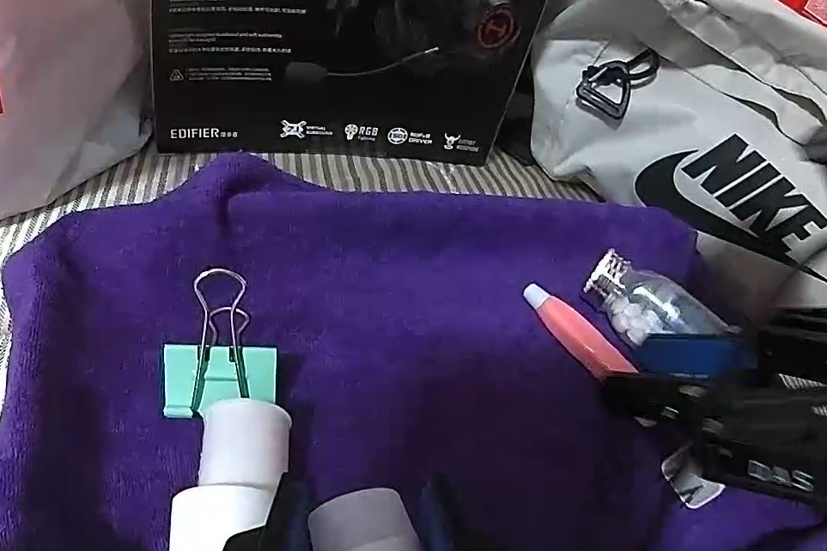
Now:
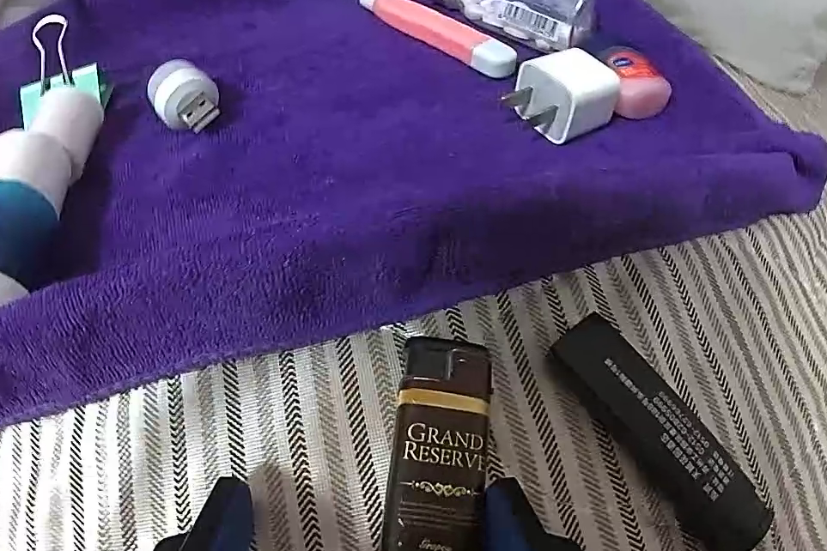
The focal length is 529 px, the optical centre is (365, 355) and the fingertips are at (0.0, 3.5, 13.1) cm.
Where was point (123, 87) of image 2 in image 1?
[289, 362]
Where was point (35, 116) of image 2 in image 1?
[221, 434]
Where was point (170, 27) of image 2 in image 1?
[327, 274]
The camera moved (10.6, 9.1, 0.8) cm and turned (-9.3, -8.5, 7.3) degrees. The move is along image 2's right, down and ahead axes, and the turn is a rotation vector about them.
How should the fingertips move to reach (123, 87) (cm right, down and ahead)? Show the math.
In image 1: (289, 362)
Lens distortion: too large to triangulate
Depth ≈ 19.7 cm
Right of the camera ≈ -10.9 cm
Down from the camera ≈ -12.1 cm
Offset = (right, down, depth) - fingertips = (-10.9, -12.1, 19.7) - (0.0, 3.5, 13.1) = (-10.9, -15.6, 6.6) cm
Would the fingertips close on that exact spot? no
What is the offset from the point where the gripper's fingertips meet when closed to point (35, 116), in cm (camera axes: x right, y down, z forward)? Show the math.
In image 1: (221, 434)
Lens distortion: too large to triangulate
Depth ≈ 15.2 cm
Right of the camera ≈ -12.1 cm
Down from the camera ≈ -8.8 cm
Offset = (right, down, depth) - fingertips = (-12.1, -8.8, 15.2) - (0.0, 3.5, 13.1) = (-12.1, -12.3, 2.1) cm
Would the fingertips close on that exact spot? no
